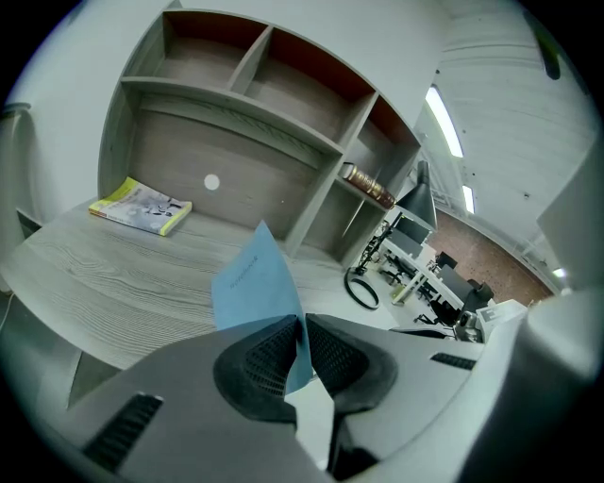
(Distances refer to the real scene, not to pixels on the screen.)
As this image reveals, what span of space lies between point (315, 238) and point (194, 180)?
50.0cm

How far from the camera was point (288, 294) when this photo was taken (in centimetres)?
12.3

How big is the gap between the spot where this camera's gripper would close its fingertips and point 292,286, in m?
0.027

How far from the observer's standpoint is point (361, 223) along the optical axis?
55.1 cm

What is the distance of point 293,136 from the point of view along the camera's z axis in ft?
1.182

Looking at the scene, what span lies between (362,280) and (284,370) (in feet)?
1.609

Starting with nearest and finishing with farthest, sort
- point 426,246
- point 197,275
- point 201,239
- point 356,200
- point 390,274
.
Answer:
point 197,275
point 201,239
point 356,200
point 426,246
point 390,274

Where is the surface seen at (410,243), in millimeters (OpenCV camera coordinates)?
(1732, 26, 1973)

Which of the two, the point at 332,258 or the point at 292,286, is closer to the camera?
the point at 292,286

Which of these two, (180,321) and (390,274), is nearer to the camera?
(180,321)

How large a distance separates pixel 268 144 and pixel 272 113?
5.20 inches

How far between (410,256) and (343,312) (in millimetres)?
2242

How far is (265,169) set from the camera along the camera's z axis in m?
0.415

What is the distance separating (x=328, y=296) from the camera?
366 millimetres

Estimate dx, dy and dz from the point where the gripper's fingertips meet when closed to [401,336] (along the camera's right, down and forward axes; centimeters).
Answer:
(4.4, -0.4, -5.2)

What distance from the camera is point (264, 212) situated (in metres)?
0.491

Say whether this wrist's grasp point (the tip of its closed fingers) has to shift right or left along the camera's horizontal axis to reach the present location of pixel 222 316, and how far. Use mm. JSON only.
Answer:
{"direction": "left", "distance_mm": 123}

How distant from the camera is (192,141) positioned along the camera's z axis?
305 millimetres

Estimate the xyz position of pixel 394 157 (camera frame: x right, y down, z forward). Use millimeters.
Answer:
(368, -340, 458)

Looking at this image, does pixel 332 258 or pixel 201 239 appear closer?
pixel 201 239

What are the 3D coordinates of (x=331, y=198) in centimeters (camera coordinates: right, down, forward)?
(11.5, -17.0, 53.5)

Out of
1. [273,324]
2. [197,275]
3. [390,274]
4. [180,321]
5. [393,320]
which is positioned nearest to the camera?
[273,324]

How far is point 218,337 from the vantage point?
6.6 cm

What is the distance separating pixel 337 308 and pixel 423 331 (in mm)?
206

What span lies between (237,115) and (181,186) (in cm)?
27.8

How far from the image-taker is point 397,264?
2684 millimetres

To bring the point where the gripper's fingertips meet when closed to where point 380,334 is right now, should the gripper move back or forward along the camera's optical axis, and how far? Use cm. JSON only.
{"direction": "back", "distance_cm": 4.4}
